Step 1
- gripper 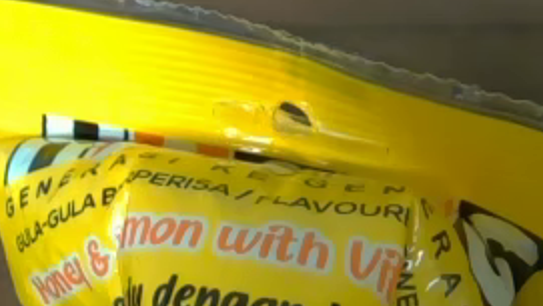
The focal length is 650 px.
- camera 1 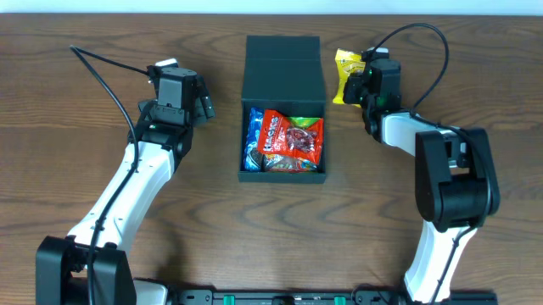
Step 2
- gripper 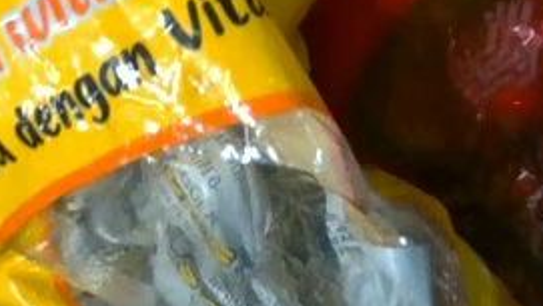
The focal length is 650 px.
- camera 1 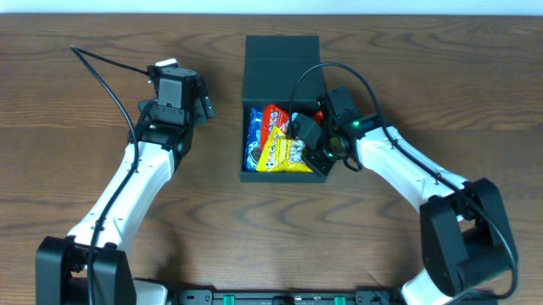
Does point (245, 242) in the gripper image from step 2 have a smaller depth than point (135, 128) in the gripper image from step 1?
yes
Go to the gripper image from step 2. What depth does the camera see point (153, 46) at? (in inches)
3.1 inches
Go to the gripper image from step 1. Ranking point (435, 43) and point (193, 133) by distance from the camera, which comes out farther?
point (435, 43)
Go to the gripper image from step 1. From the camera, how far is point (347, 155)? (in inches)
3.9 inches
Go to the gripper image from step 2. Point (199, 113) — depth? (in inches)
3.1 inches
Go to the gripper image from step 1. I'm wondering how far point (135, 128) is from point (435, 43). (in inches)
3.7 inches
